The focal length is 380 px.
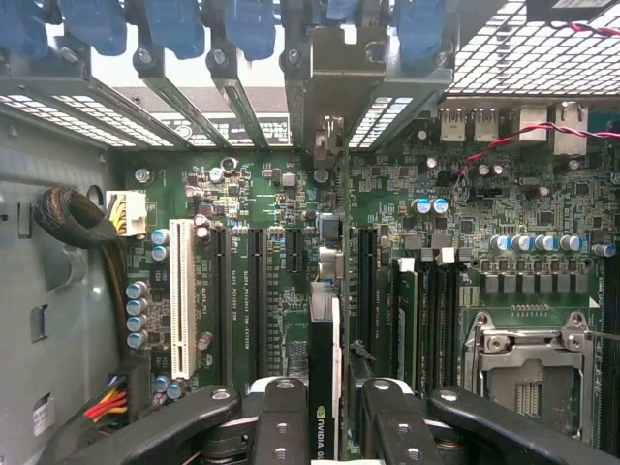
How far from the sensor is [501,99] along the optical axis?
0.592 feet

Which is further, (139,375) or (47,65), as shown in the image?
(139,375)

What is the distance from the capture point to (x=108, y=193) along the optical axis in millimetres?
190

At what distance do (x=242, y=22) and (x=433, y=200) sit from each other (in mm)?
149

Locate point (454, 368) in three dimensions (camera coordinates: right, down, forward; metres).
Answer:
(0.083, 0.075, 0.216)

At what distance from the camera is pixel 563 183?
21.6cm

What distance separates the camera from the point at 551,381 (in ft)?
0.71

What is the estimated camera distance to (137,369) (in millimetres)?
200

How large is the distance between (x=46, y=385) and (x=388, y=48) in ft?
0.60

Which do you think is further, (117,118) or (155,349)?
(155,349)

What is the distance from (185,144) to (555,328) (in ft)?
0.76

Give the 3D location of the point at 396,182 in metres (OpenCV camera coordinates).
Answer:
(0.049, -0.031, 0.215)

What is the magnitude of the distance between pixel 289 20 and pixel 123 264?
6.50 inches

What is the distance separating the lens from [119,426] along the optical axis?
0.629 feet

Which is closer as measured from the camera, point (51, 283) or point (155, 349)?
point (51, 283)

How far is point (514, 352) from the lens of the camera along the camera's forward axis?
21.4 cm

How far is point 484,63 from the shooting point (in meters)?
0.14

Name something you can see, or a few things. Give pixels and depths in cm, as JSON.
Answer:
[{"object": "motherboard", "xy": [281, 292], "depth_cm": 21.7}, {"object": "silver bracket", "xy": [328, 146], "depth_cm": 17.4}, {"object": "gpu", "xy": [325, 387], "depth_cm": 12.8}]
